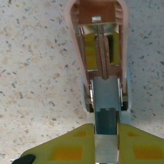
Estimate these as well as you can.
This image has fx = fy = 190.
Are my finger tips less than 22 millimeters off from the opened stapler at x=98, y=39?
nope
